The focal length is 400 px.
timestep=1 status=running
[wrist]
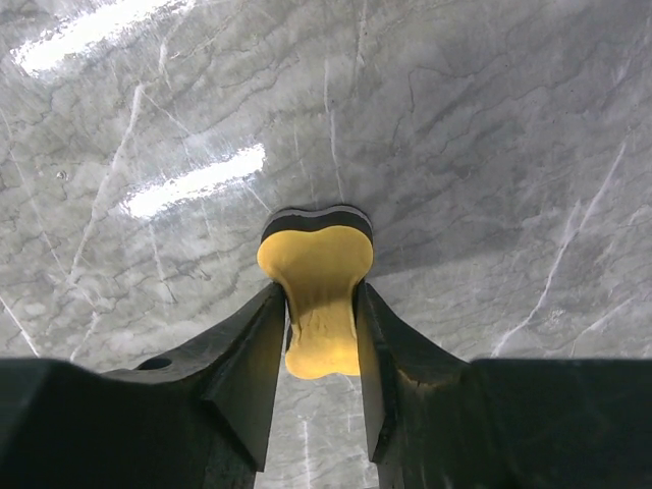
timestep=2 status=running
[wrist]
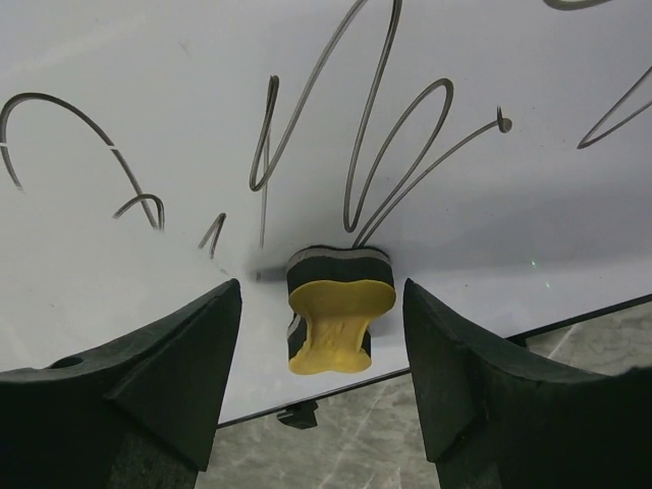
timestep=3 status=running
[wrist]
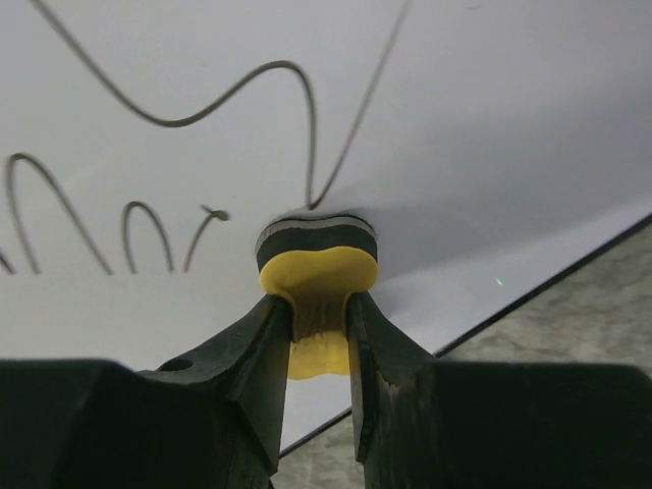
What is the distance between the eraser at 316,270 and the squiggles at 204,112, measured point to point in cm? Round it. About 6 cm, straight-line.
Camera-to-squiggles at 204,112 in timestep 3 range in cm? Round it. Somewhere near 13 cm.
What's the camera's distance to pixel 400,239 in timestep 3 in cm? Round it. Maybe 16 cm.
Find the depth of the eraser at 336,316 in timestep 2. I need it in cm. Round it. Approximately 15 cm.
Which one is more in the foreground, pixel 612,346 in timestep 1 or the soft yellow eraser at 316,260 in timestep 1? The soft yellow eraser at 316,260 in timestep 1 is nearer.
